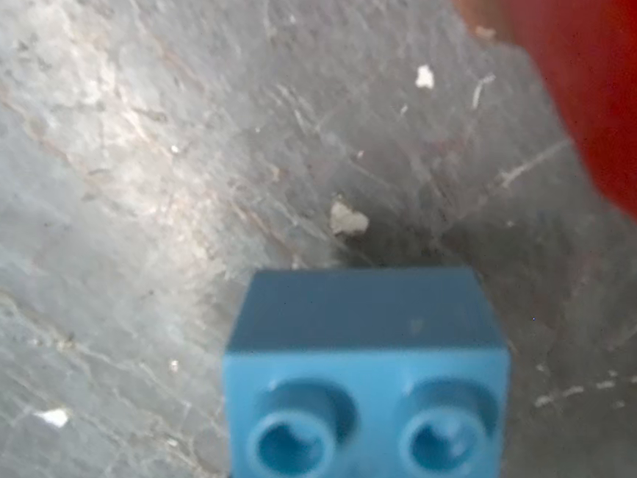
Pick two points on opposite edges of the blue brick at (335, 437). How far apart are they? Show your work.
True span ~ 3.3 cm
Edges: (229, 439), (503, 434)
Apparent span = sqrt((503 - 229)**2 + (439 - 434)**2) = 274 px
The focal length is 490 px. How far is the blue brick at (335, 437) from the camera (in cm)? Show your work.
Depth = focal length * true span / apparent span = 490 * 3.3 / 274 = 5.9 cm
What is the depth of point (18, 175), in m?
0.086
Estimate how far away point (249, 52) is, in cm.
8.2
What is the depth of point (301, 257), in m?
0.093
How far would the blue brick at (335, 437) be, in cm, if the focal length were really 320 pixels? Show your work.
Depth = focal length * true span / apparent span = 320 * 3.3 / 274 = 3.9 cm
